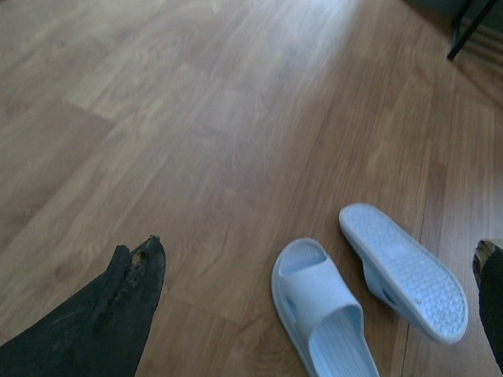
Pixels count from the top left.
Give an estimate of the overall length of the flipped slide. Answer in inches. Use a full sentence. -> The true length of the flipped slide, not its pixel size, is 8.6 inches.
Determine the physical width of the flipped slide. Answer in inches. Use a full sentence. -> The width of the flipped slide is 3.9 inches.
